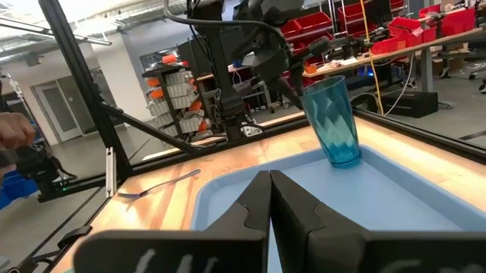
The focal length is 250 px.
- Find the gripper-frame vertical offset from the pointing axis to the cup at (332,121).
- Move the gripper 70 mm down.
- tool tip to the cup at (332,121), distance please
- Estimated at 356 mm.
